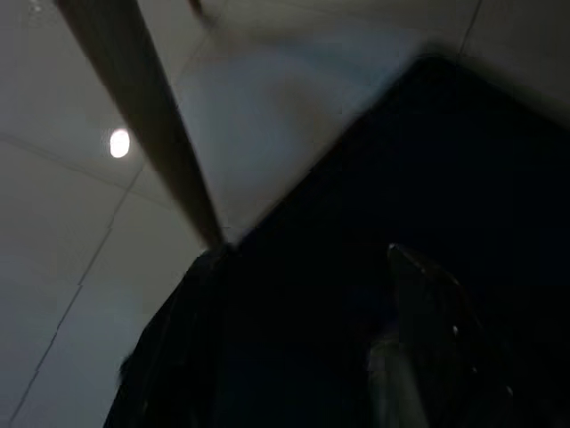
From where the picture was taken, point (440, 314) is about 7.7 cm away.
Of point (457, 308) and point (8, 390), the one with the larger depth is point (8, 390).
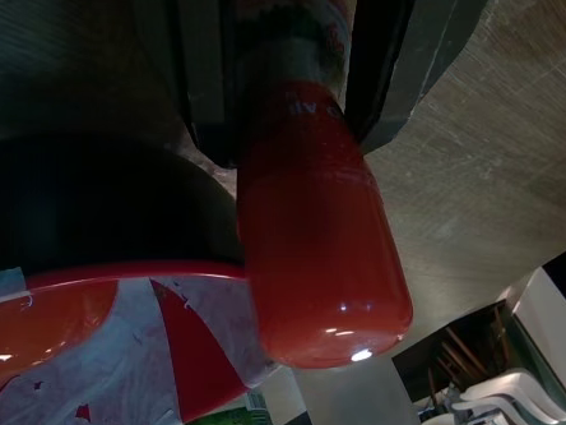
From where the picture was taken, point (133, 296) is about 19.1 cm away.
Of point (125, 352) and point (332, 397), the one with the larger depth is point (332, 397).
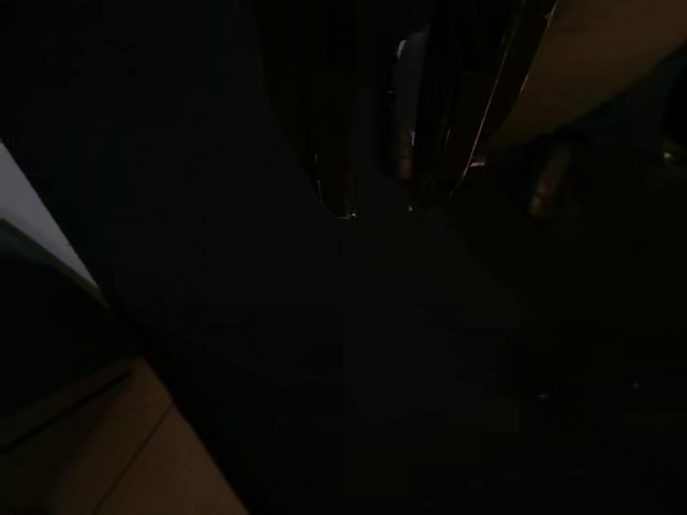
From where the picture was taken, point (82, 111) is about 77.6 cm away.
Of point (58, 416) and point (478, 101), the one with the larger depth is point (58, 416).
